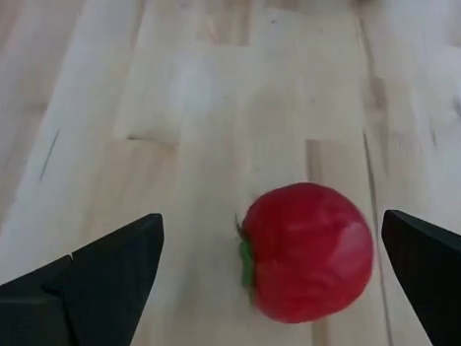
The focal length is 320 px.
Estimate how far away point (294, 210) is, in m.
0.14
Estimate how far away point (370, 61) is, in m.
0.27
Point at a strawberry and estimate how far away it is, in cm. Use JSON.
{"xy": [306, 250], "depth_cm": 13.3}
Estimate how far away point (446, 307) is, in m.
0.08
